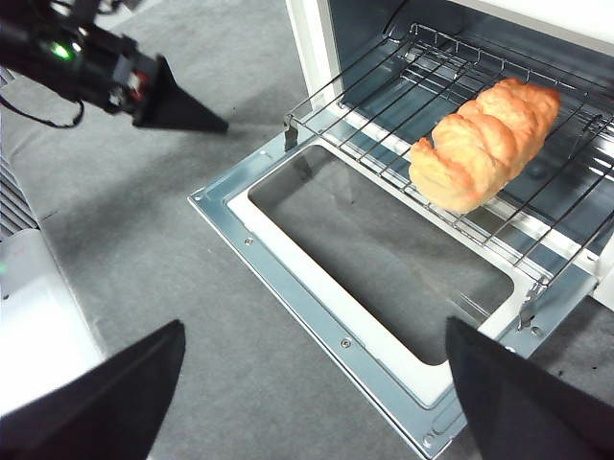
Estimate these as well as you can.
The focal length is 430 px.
> What's the spacing between the jaw tips and the pointed wedge near (178, 109)?
Options: 0.18 meters | 0.32 meters
0.32 meters
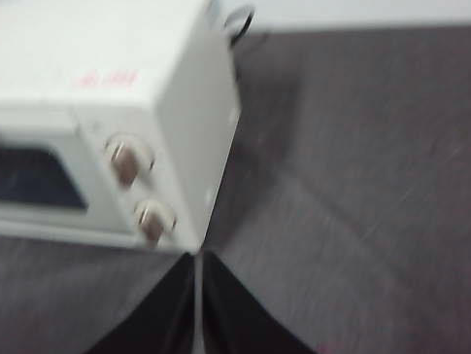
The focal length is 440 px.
> What's the spacing between the jaw tips and the knobs near (126, 159)?
Options: 0.11 meters | 0.03 meters | 0.19 meters | 0.06 meters
0.19 meters
